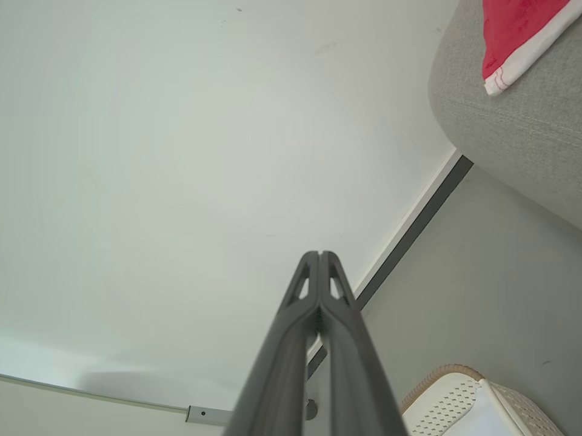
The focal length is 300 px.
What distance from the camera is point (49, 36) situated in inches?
21.62

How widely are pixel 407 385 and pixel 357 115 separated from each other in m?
0.610

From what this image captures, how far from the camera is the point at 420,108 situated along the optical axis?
0.617 m

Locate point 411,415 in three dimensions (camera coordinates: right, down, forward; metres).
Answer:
(0.189, 0.314, 0.425)

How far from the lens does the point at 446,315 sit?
0.594 m

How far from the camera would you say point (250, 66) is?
22.81 inches

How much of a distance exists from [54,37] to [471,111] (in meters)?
0.675

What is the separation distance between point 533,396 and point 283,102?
669 mm

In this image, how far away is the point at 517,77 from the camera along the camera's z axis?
0.215 metres

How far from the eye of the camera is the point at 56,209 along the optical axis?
70.4 cm

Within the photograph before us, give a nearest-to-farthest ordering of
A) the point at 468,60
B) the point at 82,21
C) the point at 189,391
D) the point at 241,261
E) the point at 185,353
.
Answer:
1. the point at 468,60
2. the point at 82,21
3. the point at 241,261
4. the point at 185,353
5. the point at 189,391

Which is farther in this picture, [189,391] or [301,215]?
[189,391]

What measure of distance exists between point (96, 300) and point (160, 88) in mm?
600

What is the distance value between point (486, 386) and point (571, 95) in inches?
12.62

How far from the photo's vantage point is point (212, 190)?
69.6cm

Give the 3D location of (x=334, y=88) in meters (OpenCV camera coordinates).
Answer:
(0.086, -0.257, 0.598)

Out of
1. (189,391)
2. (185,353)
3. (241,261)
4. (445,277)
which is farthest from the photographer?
(189,391)

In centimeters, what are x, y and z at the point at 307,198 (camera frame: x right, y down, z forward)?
(3.9, -4.7, 71.1)

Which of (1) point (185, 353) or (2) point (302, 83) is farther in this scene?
(1) point (185, 353)

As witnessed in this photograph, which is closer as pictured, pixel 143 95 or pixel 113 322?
pixel 143 95

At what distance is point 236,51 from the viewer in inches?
22.34

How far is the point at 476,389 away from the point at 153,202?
72.7 cm

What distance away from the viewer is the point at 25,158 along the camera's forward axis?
0.648 m
